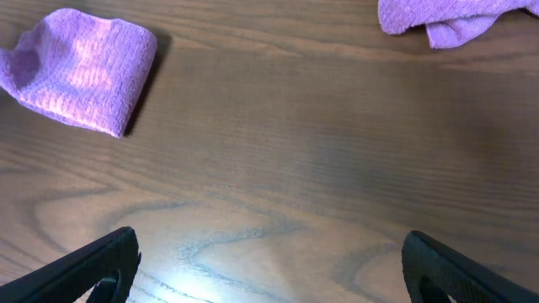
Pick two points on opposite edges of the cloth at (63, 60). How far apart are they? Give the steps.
True size ≈ 15.0 cm
Opposite edges: (17, 44), (141, 89)
Size in pixels = √((141 − 17)² + (89 − 44)²) = 132 px
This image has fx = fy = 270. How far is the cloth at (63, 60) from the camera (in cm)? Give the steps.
Depth = focal length × true size / size in pixels = 270 × 15.0 / 132 = 30.7 cm
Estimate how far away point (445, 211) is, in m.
0.231
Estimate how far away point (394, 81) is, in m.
0.276
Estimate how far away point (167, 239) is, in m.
0.259
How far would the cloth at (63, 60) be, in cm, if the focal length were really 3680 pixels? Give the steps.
Depth = focal length × true size / size in pixels = 3680 × 15.0 / 132 = 418.2 cm
